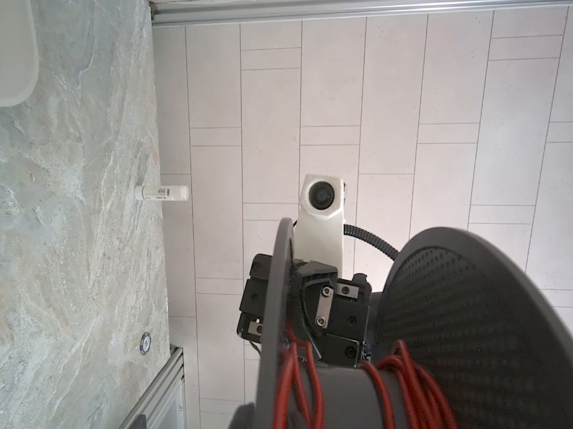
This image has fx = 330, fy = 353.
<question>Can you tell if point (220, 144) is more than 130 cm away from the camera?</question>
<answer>No.</answer>
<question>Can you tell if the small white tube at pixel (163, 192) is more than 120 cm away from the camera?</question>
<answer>No.</answer>
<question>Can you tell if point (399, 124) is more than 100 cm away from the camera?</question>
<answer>No.</answer>
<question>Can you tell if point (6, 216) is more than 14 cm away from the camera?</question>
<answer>Yes.</answer>
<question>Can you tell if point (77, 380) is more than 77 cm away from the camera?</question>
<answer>No.</answer>
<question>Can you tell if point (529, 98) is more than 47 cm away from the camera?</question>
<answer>Yes.</answer>
